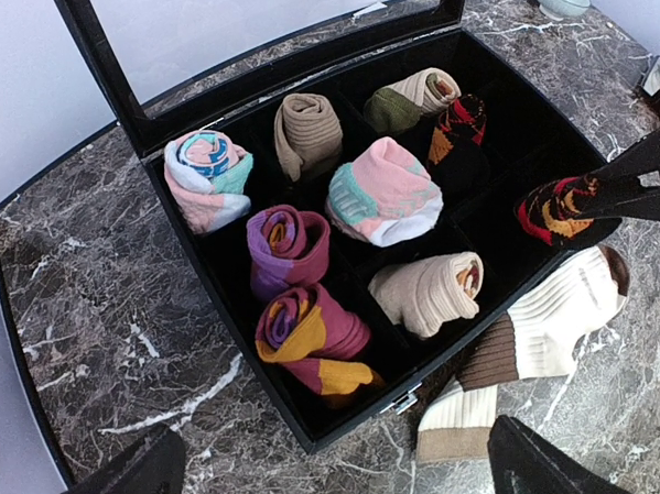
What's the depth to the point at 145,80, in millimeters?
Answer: 233
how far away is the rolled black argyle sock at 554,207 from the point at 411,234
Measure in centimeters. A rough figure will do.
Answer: 10
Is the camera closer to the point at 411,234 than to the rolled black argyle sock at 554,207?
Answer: Nope.
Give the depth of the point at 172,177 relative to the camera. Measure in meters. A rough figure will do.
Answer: 0.24
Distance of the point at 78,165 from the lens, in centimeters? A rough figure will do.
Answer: 36
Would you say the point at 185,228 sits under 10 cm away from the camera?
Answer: Nope.
